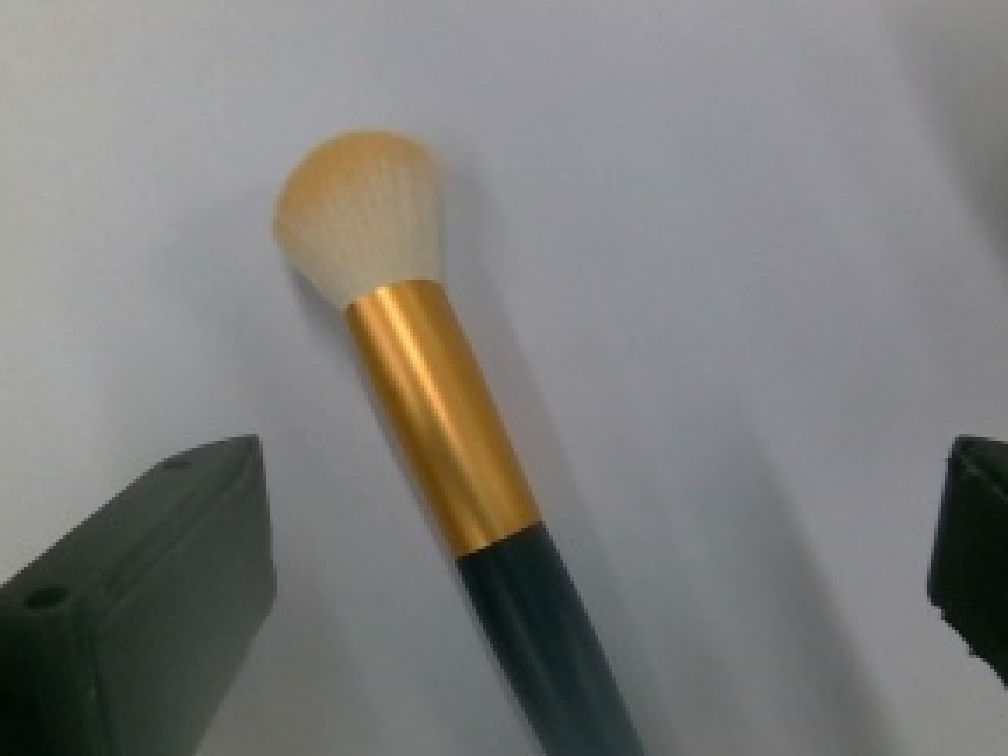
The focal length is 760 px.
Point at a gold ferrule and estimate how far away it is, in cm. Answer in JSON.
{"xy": [414, 348], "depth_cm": 12.7}
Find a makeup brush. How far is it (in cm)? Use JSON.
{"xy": [358, 201], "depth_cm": 12.5}
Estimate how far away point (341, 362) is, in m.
0.146
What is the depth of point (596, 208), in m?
0.149
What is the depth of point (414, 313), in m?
0.127
